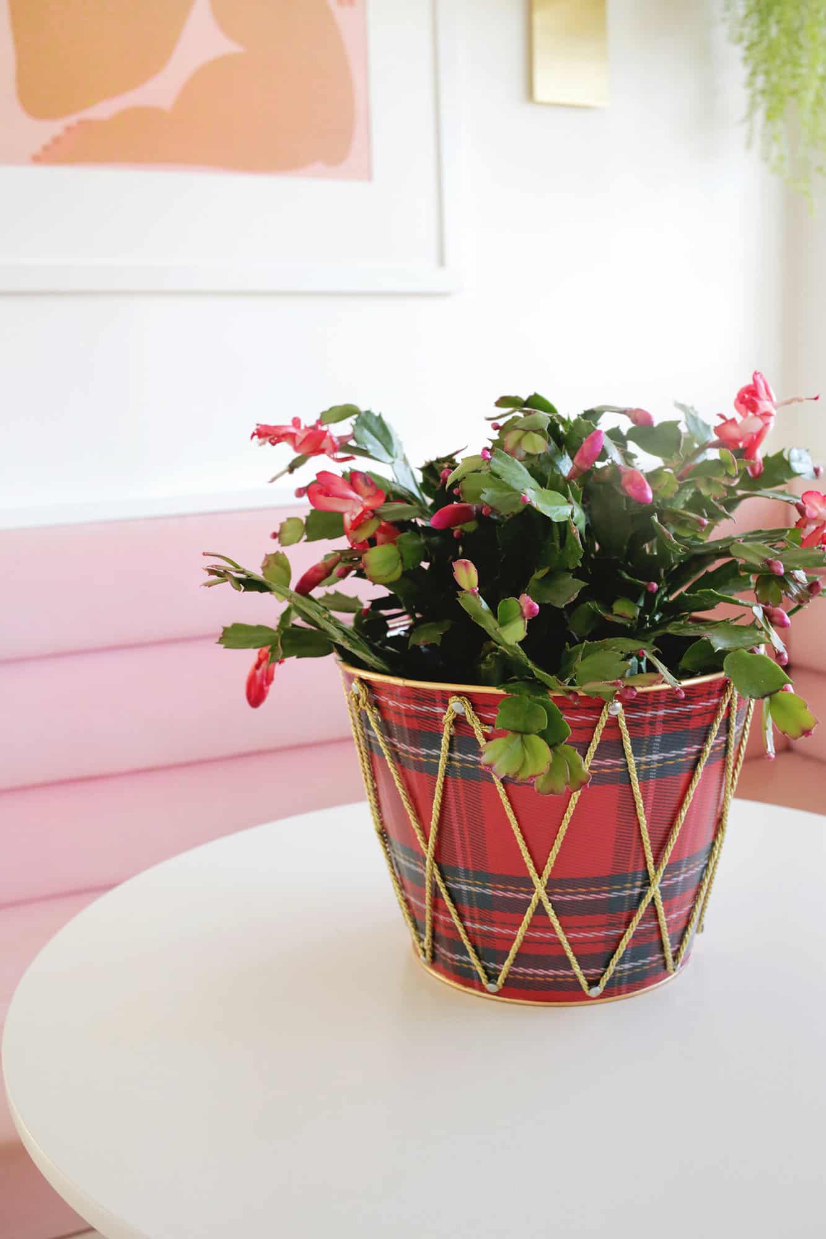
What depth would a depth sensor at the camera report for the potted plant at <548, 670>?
Approximately 86.7 cm
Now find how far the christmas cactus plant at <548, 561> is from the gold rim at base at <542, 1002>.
Approximately 23.5 cm
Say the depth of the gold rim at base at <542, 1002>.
Approximately 88.3 cm
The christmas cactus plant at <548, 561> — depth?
Approximately 82.7 cm
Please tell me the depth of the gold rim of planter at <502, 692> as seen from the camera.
Approximately 81.9 cm
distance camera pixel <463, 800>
Approximately 85.6 cm
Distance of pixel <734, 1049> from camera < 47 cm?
Nope
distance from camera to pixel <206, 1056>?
Approximately 85.5 cm
